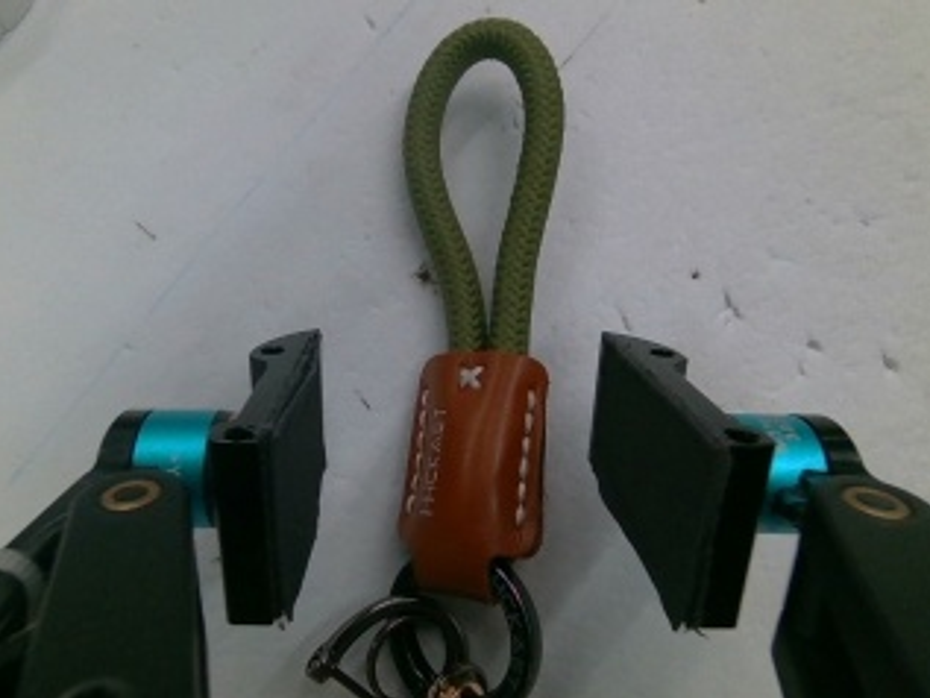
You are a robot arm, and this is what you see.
**Question:** How wide is the orange leather tag, for grasping purposes?
1) 22 mm 2) 47 mm
**Answer:** 1

**Question:** What's the overall length of the orange leather tag?
1) 11 mm 2) 39 mm 3) 17 mm 4) 25 mm
**Answer:** 2

**Question:** Please report the distance between the lens and the orange leather tag.
1) 99 mm 2) 181 mm
**Answer:** 1

